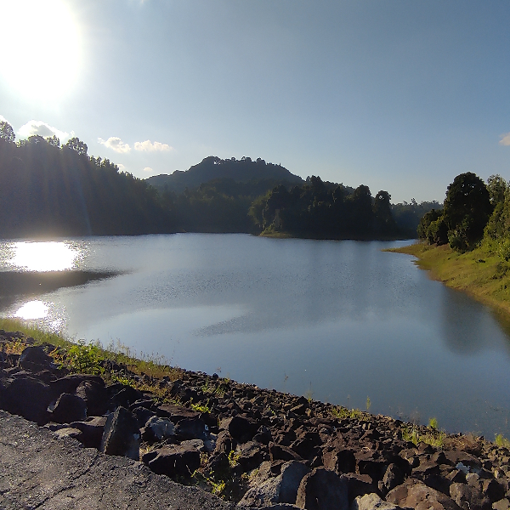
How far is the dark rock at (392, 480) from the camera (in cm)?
412.9
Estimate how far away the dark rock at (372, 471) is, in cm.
441.0
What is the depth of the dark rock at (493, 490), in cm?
403.9
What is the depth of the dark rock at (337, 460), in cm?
448.0
